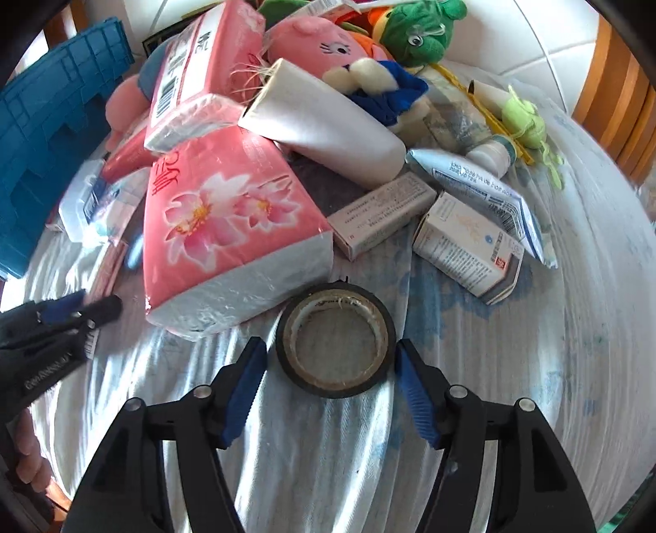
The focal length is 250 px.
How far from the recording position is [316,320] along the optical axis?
12.1cm

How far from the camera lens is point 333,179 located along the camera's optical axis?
0.164 metres

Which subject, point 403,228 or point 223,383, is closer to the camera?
point 223,383

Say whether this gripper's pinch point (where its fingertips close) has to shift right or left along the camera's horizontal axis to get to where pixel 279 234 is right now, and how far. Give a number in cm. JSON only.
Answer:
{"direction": "left", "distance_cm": 1.9}

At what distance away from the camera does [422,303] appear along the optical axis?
12.7cm

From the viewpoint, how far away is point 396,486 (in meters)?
0.089

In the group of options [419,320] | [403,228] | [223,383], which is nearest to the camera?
[223,383]

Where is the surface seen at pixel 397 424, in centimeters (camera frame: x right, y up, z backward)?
(3.3, -7.0, -10.3)

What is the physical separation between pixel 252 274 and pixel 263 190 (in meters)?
0.037

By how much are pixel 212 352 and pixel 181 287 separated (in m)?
0.053

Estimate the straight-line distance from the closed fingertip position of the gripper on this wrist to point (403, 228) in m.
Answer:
0.081

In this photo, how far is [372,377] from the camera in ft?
0.333

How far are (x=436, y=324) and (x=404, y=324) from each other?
0.058ft

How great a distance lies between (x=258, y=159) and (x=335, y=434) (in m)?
0.139

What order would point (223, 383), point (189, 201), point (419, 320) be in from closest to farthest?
1. point (223, 383)
2. point (189, 201)
3. point (419, 320)

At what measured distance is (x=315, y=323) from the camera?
12.1 cm

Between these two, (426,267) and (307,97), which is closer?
(307,97)

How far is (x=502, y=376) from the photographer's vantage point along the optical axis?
4.15 inches

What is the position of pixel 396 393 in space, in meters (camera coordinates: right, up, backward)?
(0.032, -0.054, -0.107)

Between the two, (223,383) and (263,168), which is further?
(263,168)

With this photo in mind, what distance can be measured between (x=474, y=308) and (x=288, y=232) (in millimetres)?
107

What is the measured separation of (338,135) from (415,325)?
0.108 metres

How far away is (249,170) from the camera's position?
10.8 centimetres

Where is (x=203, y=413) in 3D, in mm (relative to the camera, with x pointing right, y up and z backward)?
(-36, -40, -60)

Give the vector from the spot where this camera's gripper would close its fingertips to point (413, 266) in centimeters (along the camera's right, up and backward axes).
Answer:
(4.7, 4.3, -0.6)

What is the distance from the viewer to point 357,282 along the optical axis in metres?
0.133

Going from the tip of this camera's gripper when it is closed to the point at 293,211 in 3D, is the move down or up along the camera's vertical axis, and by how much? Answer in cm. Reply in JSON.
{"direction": "up", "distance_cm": 6.3}
